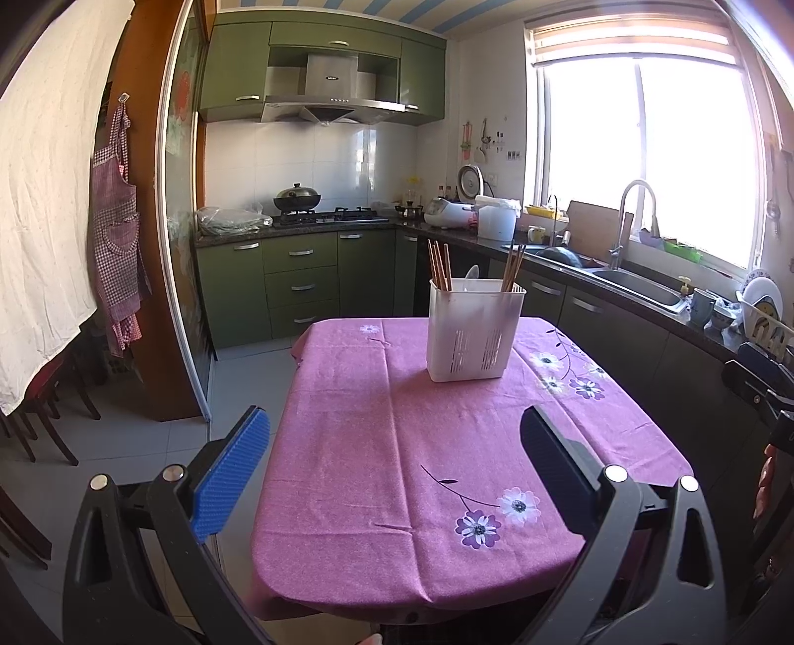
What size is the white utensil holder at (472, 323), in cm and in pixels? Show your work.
True span: about 16.4 cm
Edges: (472, 379), (478, 279)
Span in the image = sqrt((478 - 472)^2 + (379 - 279)^2) = 100 px
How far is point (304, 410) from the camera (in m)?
0.411
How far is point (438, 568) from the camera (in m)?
0.212
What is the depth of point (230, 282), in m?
1.608
